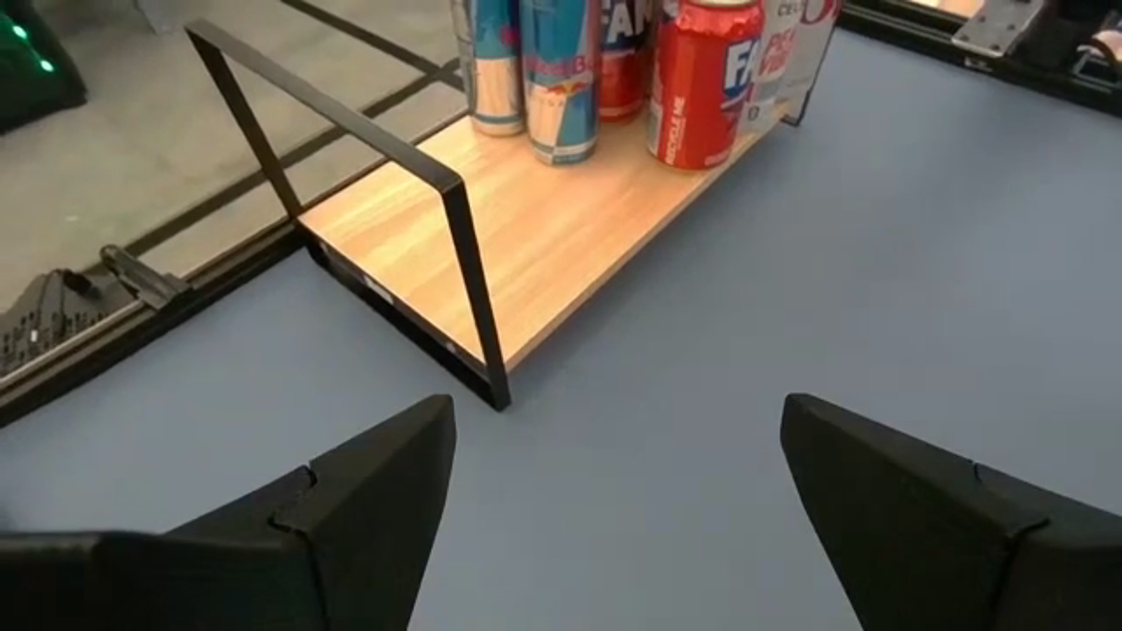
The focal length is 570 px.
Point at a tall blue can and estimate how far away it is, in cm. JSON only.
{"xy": [497, 44], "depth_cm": 39.2}
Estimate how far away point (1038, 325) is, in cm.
38.9
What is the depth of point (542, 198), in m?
0.393
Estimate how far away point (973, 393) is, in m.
0.355
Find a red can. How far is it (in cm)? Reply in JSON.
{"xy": [710, 28], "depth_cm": 33.7}
